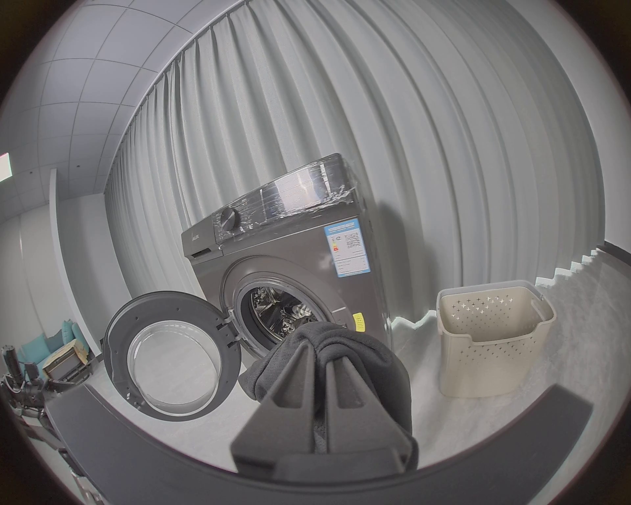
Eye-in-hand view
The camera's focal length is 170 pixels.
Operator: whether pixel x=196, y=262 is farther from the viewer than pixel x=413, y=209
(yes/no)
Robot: no
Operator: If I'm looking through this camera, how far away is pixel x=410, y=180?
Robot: 750 mm
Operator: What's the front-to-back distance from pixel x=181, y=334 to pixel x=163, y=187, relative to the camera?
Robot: 767 mm
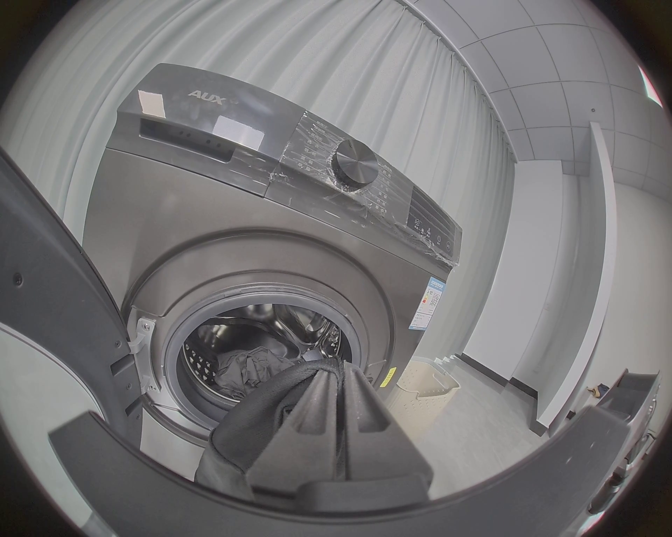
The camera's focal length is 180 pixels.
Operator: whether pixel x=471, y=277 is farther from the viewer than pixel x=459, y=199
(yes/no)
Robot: yes
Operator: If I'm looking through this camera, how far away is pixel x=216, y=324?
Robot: 467 mm
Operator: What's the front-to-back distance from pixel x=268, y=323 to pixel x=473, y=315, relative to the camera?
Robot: 1203 mm
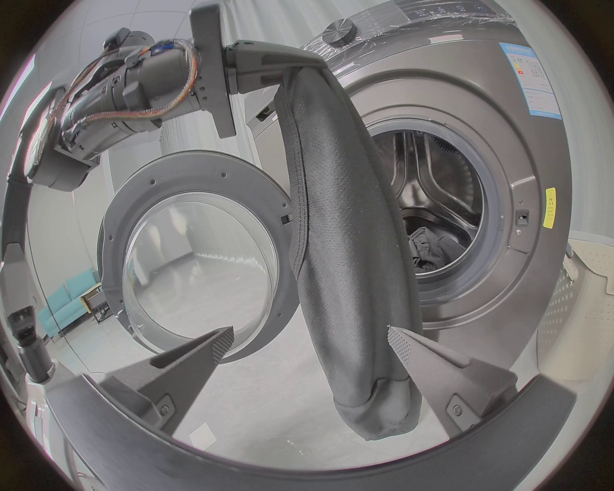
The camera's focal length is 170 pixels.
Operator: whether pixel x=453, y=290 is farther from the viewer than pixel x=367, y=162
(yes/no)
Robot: yes
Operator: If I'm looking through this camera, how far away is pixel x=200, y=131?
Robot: 1339 mm
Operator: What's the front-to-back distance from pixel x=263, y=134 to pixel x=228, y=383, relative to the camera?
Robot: 136 mm
